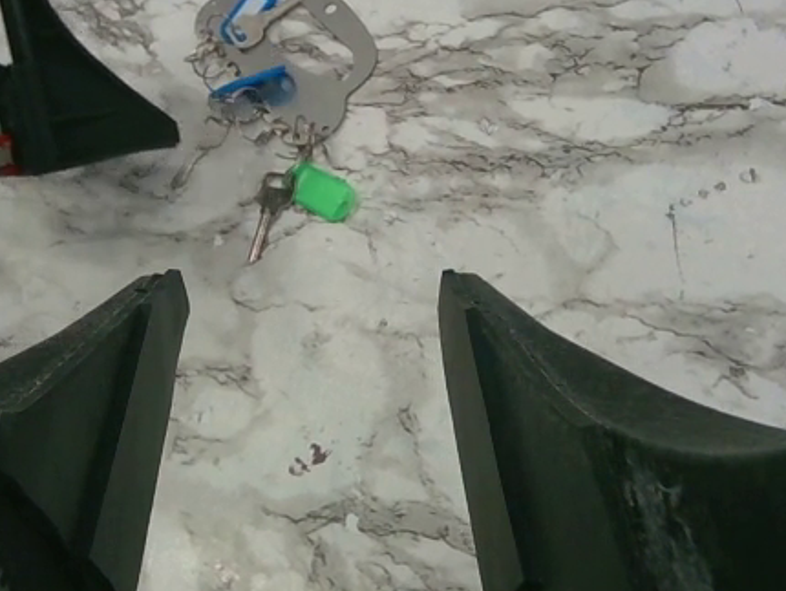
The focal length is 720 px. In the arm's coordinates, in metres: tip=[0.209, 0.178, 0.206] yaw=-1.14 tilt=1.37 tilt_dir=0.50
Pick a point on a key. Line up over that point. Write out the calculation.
Key: at (275, 198)
Where the gripper would land: (488, 440)
Gap right in the picture: about -0.102 m
Gap up in the picture: about 0.136 m
Picture right, in the arm's axes = (cos(yaw), sin(yaw)) = (cos(-1.14), sin(-1.14)) = (0.418, -0.909)
Picture up, in the arm's axes = (-sin(yaw), cos(yaw)) = (0.909, 0.418)
Move = gap right * picture right + gap up * picture up = -0.102 * (0.418, -0.909) + 0.136 * (0.909, 0.418) = (0.081, 0.150) m
Goal = tip + move = (0.209, 0.178) + (0.081, 0.150) = (0.290, 0.328) m
Length of the move = sqrt(0.081^2 + 0.150^2) = 0.170 m
Already lined up (within 0.02 m)? 0.170 >= 0.02, so no
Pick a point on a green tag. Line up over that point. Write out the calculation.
Green tag: at (326, 194)
Where the gripper would land: (488, 440)
Gap right in the picture: about -0.070 m
Gap up in the picture: about 0.130 m
Picture right, in the arm's axes = (cos(yaw), sin(yaw)) = (cos(-1.14), sin(-1.14)) = (0.418, -0.909)
Picture up, in the arm's axes = (-sin(yaw), cos(yaw)) = (0.909, 0.418)
Move = gap right * picture right + gap up * picture up = -0.070 * (0.418, -0.909) + 0.130 * (0.909, 0.418) = (0.089, 0.118) m
Goal = tip + move = (0.209, 0.178) + (0.089, 0.118) = (0.298, 0.296) m
Length of the move = sqrt(0.089^2 + 0.118^2) = 0.148 m
Already lined up (within 0.02 m)? 0.148 >= 0.02, so no
